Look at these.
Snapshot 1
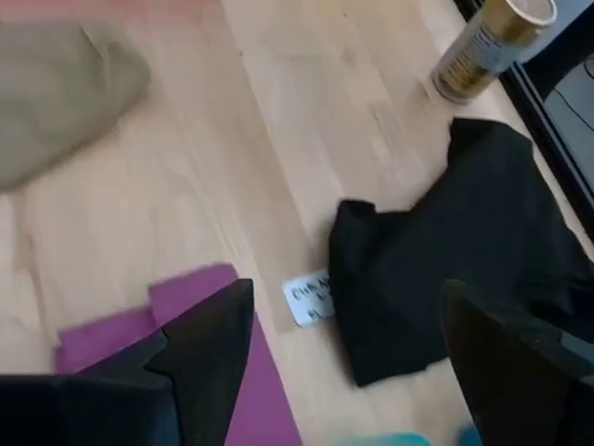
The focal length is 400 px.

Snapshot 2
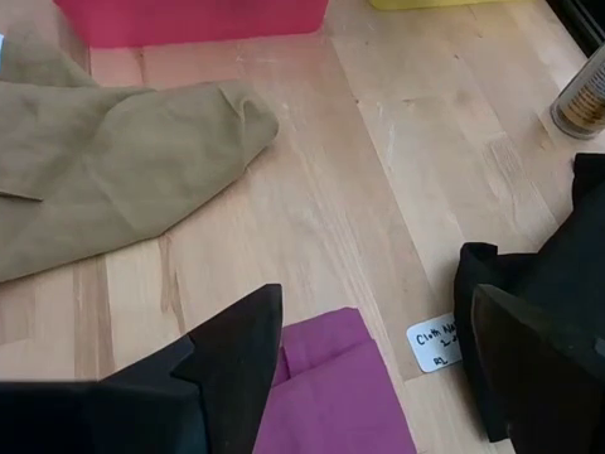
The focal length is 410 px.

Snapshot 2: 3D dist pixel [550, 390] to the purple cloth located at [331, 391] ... 19.5 cm
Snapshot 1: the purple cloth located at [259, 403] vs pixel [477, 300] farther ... the purple cloth located at [259, 403]
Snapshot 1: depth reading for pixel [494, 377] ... 7.8 cm
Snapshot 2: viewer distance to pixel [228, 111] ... 32.8 cm
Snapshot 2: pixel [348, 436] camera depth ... 23.6 cm
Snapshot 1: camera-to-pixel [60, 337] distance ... 23.7 cm
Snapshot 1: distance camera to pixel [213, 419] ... 7.5 cm
